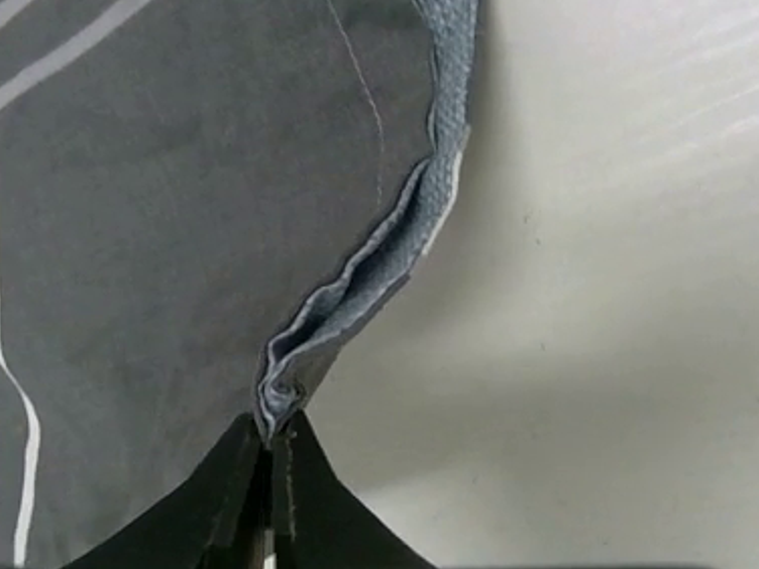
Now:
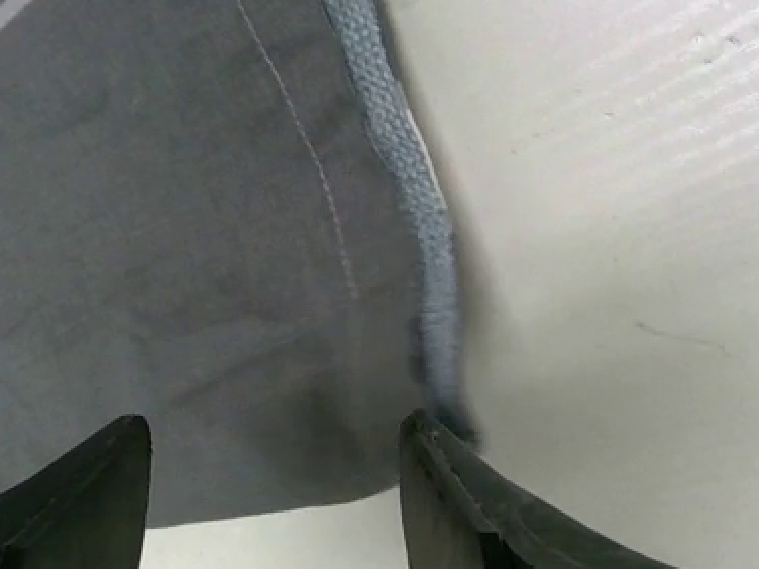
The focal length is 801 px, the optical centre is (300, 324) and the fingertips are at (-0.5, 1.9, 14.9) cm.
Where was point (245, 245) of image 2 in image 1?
[320, 288]
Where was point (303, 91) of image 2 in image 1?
[400, 137]
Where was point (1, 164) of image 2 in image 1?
[78, 184]
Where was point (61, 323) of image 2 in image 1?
[133, 352]
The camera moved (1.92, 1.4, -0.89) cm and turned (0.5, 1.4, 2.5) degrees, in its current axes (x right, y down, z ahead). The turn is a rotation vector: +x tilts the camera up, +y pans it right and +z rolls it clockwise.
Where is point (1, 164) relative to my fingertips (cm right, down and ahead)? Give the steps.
Same point in image 1: (78, 184)
Lens distortion: small
With the camera's turn undone = (78, 184) rotated by (-0.5, -1.4, -2.5) degrees = (51, 201)
Disparity in x = 51 − 1 = 50 px
Pixels from centre = 51 − 300 = -249 px
Depth = (focal length × move right − pixels from centre × move ahead) ÷ disparity = (801 × 1.92 − (-249) × (-0.89)) ÷ 50 = (1537.92 − 221.61) ÷ 50 = 1316.31 ÷ 50 = 26.3 cm
Right of the camera = (x − centre x) × depth ÷ focal length = (1 − 300) × 26.3 ÷ 801 = -9.8 cm
Down from the camera = (y − centre y) × depth ÷ focal length = (164 − 324) × 26.3 ÷ 801 = -5.3 cm
From the fingertips = (right, down, depth) − fingertips = (-9.8, -5.3, 26.3) − (-0.5, 1.9, 14.9) = (-9.3, -7.2, 11.4) cm
Is that point where the fingertips would close? no
